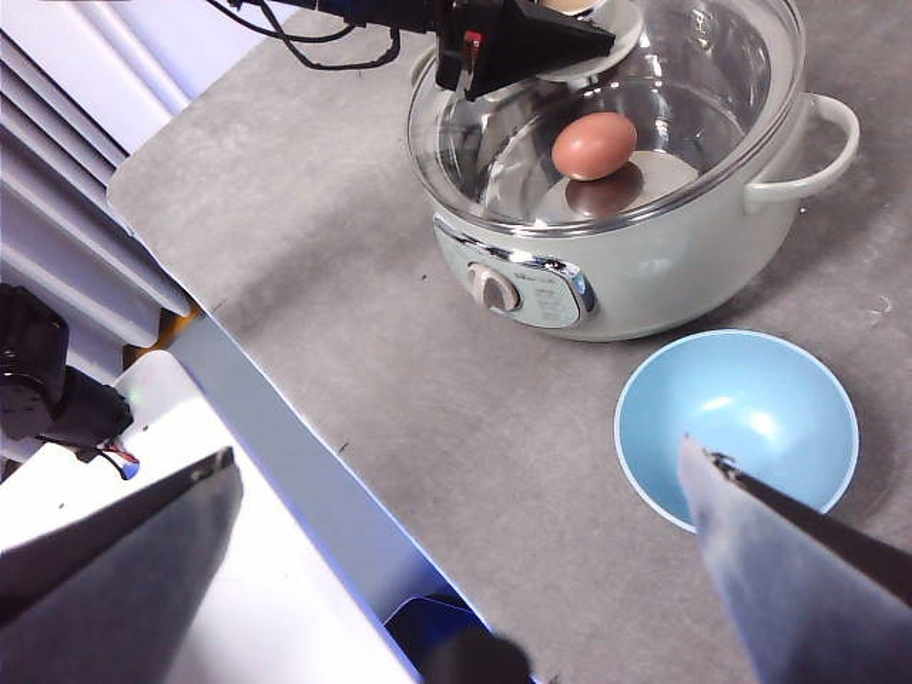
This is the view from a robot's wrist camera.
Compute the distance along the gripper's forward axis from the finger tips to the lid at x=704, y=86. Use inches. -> Depth-wise, along the approach, the lid at x=704, y=86 lies in front of the fingers by 14.2 inches.
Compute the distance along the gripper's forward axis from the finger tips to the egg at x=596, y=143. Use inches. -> Depth-wise, along the approach, the egg at x=596, y=143 lies in front of the fingers by 12.7 inches.
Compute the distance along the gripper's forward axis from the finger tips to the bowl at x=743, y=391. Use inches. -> Depth-wise, along the approach, the bowl at x=743, y=391 lies in front of the fingers by 9.0 inches.
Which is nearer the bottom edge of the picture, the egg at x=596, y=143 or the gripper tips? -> The gripper tips are closer to the bottom edge than the egg at x=596, y=143.
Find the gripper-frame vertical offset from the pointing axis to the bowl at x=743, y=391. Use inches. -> In the tool frame, the vertical correction needed to align with the bowl at x=743, y=391 is 3.7 inches down.
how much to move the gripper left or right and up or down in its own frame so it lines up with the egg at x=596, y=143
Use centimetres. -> Aligning the claw with the egg at x=596, y=143 in gripper coordinates takes 8.5 centimetres right and 4.0 centimetres up.
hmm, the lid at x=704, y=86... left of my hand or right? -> The lateral correction needed for the lid at x=704, y=86 is to the right.
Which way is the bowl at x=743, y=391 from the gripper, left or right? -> With the gripper as reference, the bowl at x=743, y=391 sits to the right.
